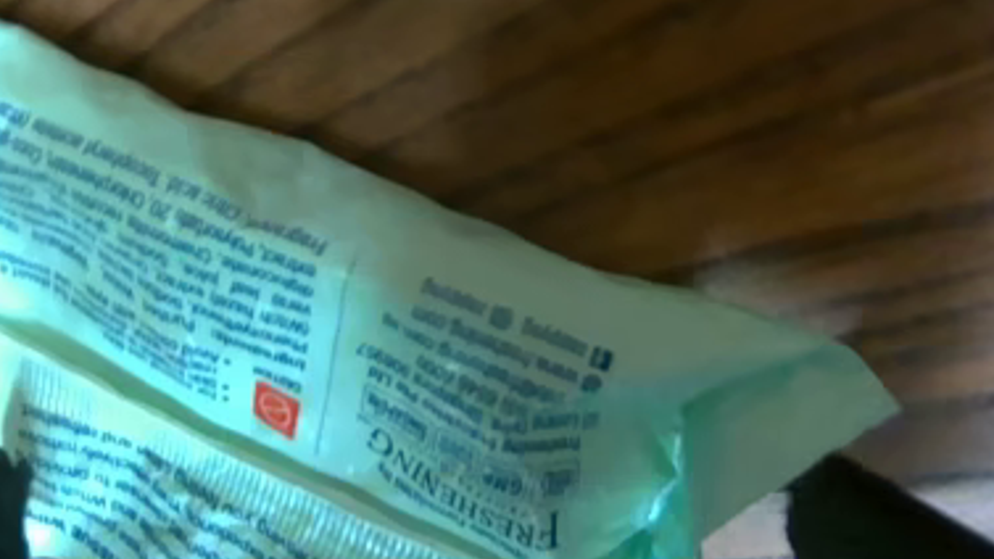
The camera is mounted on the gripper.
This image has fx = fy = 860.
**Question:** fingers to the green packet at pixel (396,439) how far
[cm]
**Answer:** 2.0

